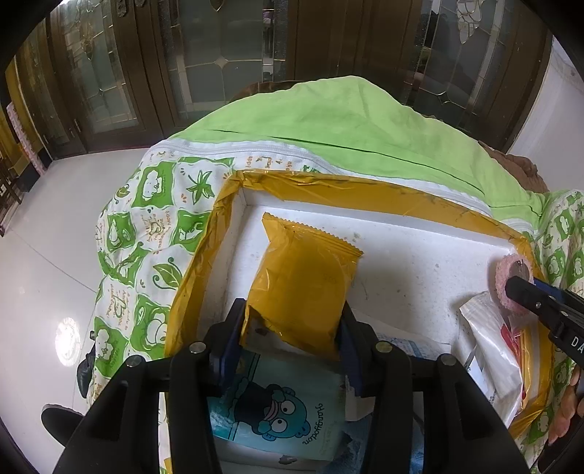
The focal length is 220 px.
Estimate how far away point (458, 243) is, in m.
0.16
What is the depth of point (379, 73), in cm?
55.9
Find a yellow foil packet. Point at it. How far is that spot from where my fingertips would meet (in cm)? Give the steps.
Where the fingertips would meet: at (290, 303), depth ≈ 13.1 cm
Yellow foil packet: at (305, 275), depth ≈ 10.3 cm
Ahead = object depth − fingertip depth = 10.3 − 13.1 = -2.8 cm
Right of the fingertips ≈ 0.7 cm
Down from the fingertips ≈ -2.1 cm
Total distance = √(ahead² + right² + down²) = √((-2.8)² + 0.7² + (-2.1)²) = 3.6 cm
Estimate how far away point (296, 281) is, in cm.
10.0
